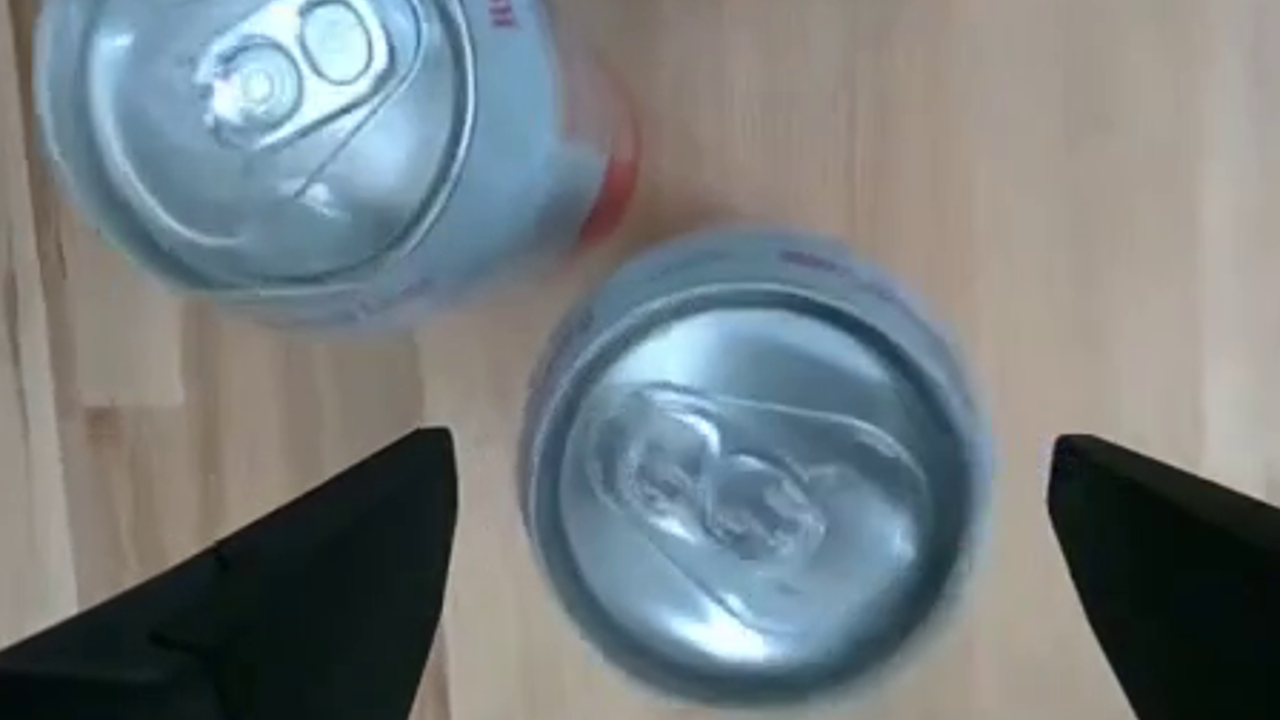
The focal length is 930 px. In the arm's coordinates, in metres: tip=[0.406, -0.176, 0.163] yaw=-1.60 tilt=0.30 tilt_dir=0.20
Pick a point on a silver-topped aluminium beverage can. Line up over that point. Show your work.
Silver-topped aluminium beverage can: pixel (752, 472)
Where the gripper would land: (778, 464)
Offset right in the image ≈ -0.004 m
Offset up in the image ≈ -0.001 m
Image right, in the arm's axes = (cos(yaw), sin(yaw)) = (cos(-1.60), sin(-1.60)) = (-0.029, -1.000)
Image up, in the arm's axes = (-sin(yaw), cos(yaw)) = (1.000, -0.029)
Move = offset right * image right + offset up * image up = -0.004 * (-0.029, -1.000) + (-0.001) * (1.000, -0.029) = (-0.001, 0.004) m
Goal = tip + move = (0.406, -0.176) + (-0.001, 0.004) = (0.405, -0.172) m
Distance to move = sqrt((-0.001)^2 + 0.004^2) = 0.004 m
Already lined up (within 0.02 m)? 0.004 < 0.02, so yes
